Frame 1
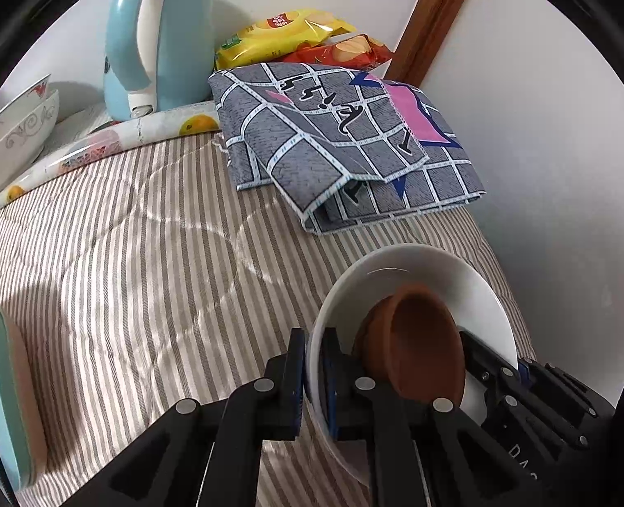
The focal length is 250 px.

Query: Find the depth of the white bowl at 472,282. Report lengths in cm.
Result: 12.5 centimeters.
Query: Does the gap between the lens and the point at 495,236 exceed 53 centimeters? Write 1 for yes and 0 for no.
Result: 0
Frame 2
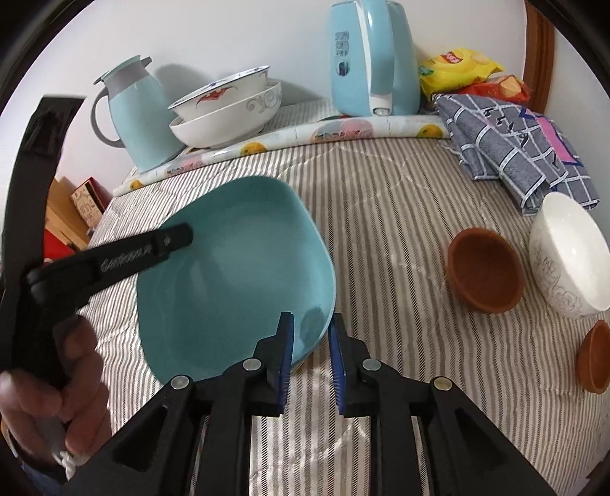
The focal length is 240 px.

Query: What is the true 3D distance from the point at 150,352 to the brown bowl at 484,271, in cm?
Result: 27.2 centimeters.
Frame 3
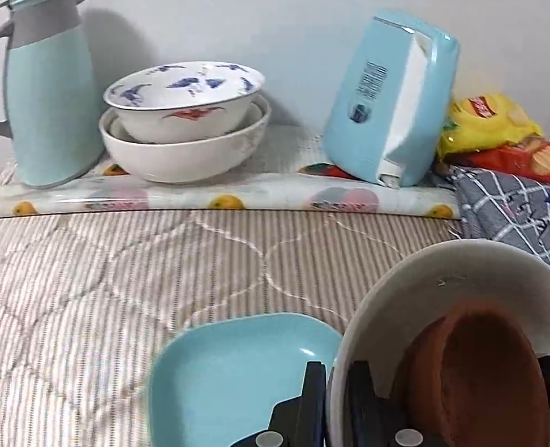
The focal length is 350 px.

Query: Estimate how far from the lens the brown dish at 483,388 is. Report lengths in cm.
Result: 10.6 centimeters.
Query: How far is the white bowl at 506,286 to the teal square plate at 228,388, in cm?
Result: 19.6 centimeters.
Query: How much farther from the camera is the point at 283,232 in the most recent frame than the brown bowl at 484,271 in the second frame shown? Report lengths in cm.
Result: 20.1 centimeters.
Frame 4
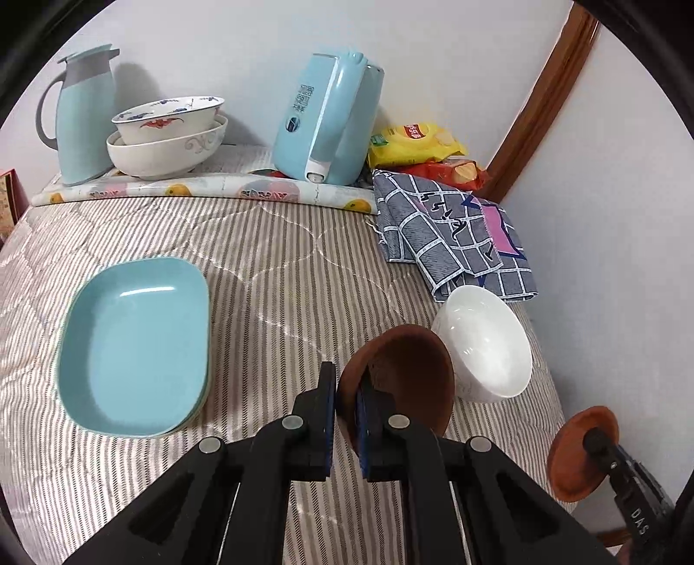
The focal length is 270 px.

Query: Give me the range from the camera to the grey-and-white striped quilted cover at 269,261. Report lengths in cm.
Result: 27.2 centimeters.
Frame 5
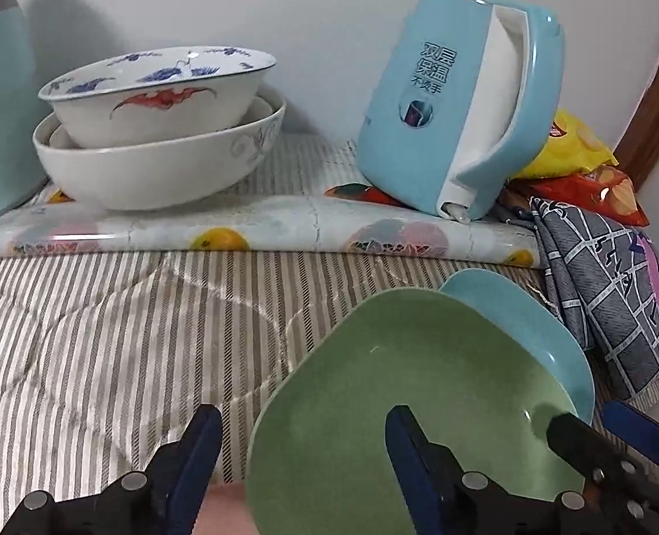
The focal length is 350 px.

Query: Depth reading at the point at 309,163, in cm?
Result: 33.2 centimeters.
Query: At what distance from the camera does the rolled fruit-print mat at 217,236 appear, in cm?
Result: 21.7 centimeters.
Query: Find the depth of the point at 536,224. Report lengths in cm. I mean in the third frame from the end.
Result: 35.0 centimeters.
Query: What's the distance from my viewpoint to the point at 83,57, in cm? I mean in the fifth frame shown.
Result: 24.9 centimeters.
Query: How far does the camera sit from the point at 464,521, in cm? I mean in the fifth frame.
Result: 5.9 centimeters.
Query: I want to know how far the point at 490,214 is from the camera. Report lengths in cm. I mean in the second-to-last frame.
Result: 37.0 centimeters.
